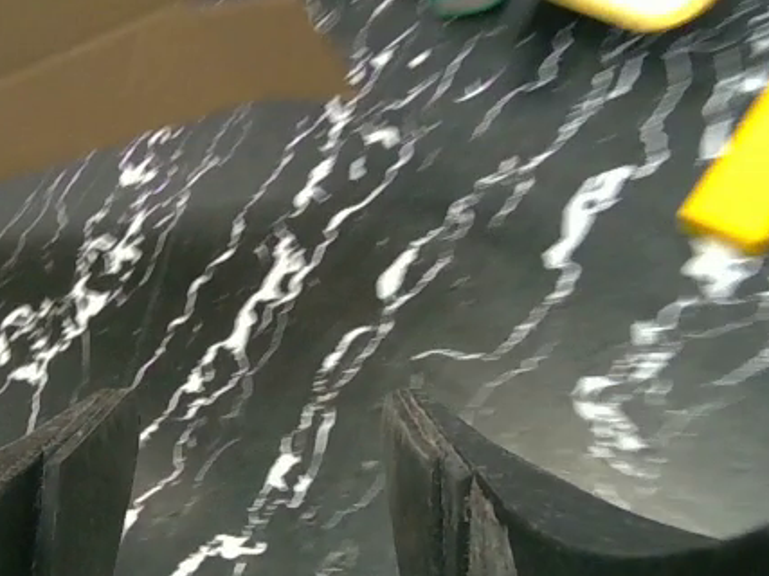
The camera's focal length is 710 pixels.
**Question:** Is the gripper currently to the right of the yellow block, so that it must move left? (yes/no)
**Answer:** no

